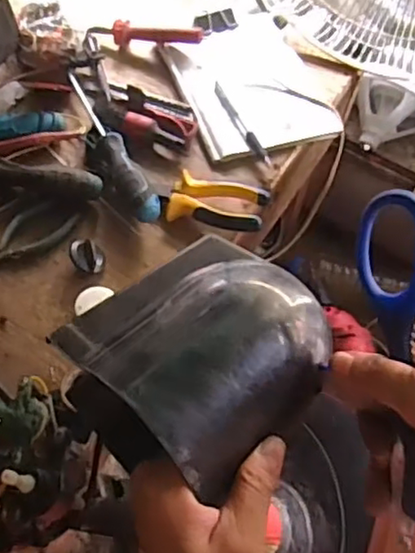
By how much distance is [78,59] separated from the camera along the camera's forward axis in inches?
28.31

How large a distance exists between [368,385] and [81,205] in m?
0.389

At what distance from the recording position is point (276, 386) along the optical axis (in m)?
0.341

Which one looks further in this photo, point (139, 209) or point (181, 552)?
point (139, 209)

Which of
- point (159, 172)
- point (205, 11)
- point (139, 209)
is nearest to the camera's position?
point (139, 209)

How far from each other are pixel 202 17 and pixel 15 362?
0.478 m

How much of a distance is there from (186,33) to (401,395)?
54.7 centimetres

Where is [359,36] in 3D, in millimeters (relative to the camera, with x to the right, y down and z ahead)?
(190, -305, 814)

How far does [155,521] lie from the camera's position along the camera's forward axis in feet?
1.015

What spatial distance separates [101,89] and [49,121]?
0.256 feet

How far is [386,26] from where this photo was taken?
2.680 feet

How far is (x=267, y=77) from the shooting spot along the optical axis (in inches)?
29.19

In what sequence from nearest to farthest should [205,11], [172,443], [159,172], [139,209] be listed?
[172,443] → [139,209] → [159,172] → [205,11]

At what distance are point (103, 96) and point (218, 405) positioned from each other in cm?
47.7

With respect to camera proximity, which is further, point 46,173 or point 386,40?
point 386,40

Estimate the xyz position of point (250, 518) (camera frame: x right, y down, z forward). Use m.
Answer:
(0.020, 0.115, 0.312)

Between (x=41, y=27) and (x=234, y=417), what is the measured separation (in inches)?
22.27

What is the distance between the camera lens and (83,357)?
0.336 metres

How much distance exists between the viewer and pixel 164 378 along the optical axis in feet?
1.036

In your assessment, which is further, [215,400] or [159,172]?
[159,172]

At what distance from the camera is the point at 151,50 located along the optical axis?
2.529 feet

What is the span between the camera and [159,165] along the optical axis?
0.668m

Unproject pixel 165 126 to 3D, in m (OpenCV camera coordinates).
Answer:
(-0.047, -0.162, 0.681)
